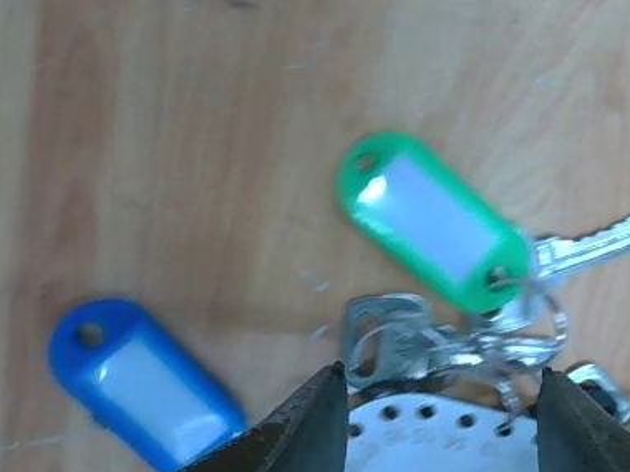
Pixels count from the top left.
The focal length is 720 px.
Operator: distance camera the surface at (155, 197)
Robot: 153 mm
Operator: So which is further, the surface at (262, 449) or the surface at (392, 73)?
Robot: the surface at (392, 73)
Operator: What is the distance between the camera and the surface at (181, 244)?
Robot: 156 mm
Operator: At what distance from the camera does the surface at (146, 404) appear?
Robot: 158 mm
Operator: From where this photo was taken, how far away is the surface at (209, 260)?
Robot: 157 mm
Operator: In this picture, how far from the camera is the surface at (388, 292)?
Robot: 162 mm
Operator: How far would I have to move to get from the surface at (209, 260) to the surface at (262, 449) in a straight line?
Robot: 64 mm
